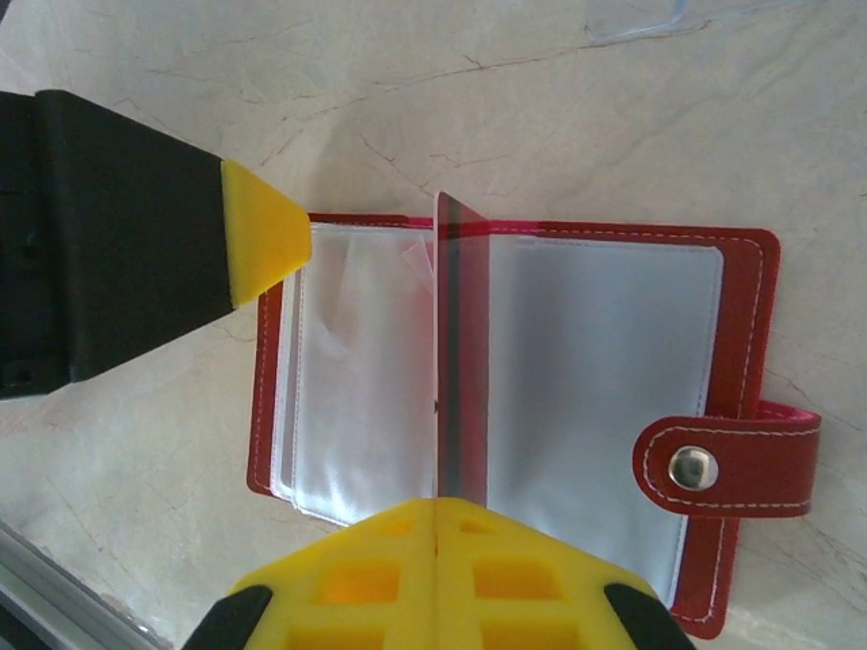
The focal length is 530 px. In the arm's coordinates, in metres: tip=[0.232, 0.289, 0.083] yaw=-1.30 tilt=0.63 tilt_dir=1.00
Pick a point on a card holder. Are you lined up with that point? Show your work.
Card holder: at (621, 335)
Where the gripper would land if lowered straight down: (535, 447)
Offset right in the picture ≈ 0.023 m
Offset up in the picture ≈ 0.032 m
Picture right, in the arm's axes = (cos(yaw), sin(yaw)) = (cos(-1.30), sin(-1.30)) = (0.267, -0.964)
Picture up, in the arm's axes = (-sin(yaw), cos(yaw)) = (0.964, 0.267)
Move = offset right · picture right + offset up · picture up = 0.023 · (0.267, -0.964) + 0.032 · (0.964, 0.267) = (0.037, -0.014) m
Target = tip + move = (0.232, 0.289) + (0.037, -0.014) = (0.269, 0.275) m
Distance to move = √(0.037² + (-0.014)²) = 0.040 m
Lined up (within 0.02 m)? 0.040 ≥ 0.02, so no
